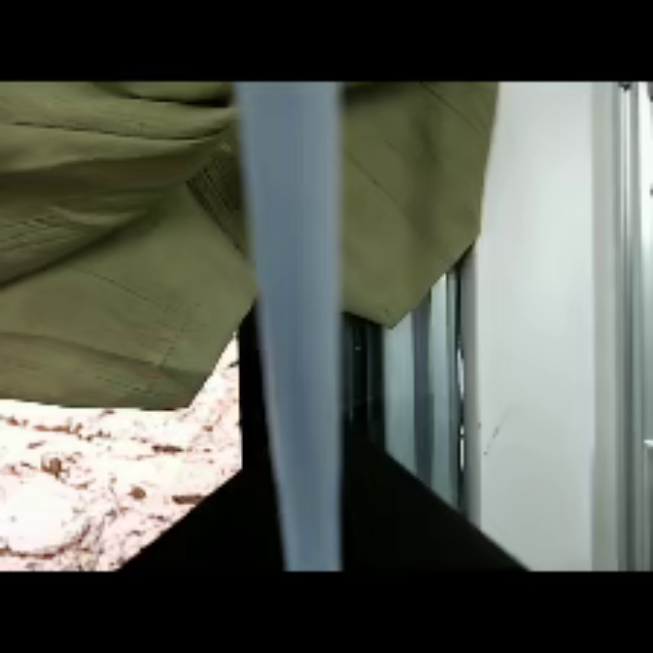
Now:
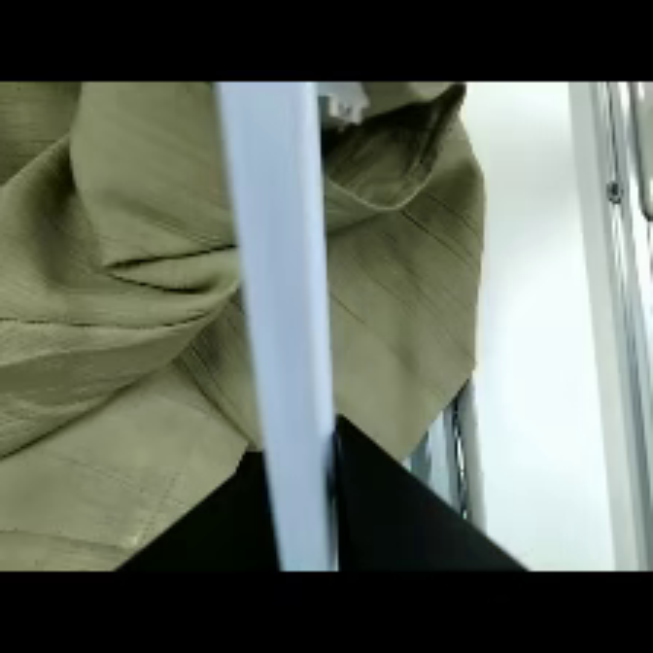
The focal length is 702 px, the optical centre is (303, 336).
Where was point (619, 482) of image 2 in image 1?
[606, 354]
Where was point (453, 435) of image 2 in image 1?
[454, 302]
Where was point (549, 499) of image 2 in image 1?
[539, 364]
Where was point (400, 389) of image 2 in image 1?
[407, 247]
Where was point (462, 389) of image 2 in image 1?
[465, 253]
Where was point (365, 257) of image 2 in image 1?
[382, 120]
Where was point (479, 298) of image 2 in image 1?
[487, 170]
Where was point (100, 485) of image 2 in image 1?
[129, 303]
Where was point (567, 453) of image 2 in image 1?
[559, 323]
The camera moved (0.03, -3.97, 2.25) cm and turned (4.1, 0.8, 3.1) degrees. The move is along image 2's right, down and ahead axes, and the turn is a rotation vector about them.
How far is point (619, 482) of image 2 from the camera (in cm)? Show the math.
Same point in image 1: (606, 354)
Lens distortion: small
Without the rotation = (606, 354) rotated by (-4.1, -0.8, -3.1) degrees = (597, 388)
Disparity in y = 388 − 482 = -94 px
Pixels from centre = 388 − 336 = 52 px
Depth = (focal length × move down − pixels from centre × move ahead) / disparity = (702 × (-3.97) − 52 × 2.25) / (-94) = (-2786.94 − 117) / (-94) = -2903.94 / (-94) = 30.9 cm
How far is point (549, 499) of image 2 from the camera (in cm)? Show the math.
Same point in image 1: (539, 364)
Lens distortion: small
Without the rotation = (539, 364) rotated by (-4.1, -0.8, -3.1) degrees = (532, 402)
Disparity in y = 402 − 499 = -97 px
Pixels from centre = 402 − 336 = 66 px
Depth = (focal length × move down − pixels from centre × move ahead) / disparity = (702 × (-3.97) − 66 × 2.25) / (-97) = (-2786.94 − 148.5) / (-97) = -2935.44 / (-97) = 30.3 cm
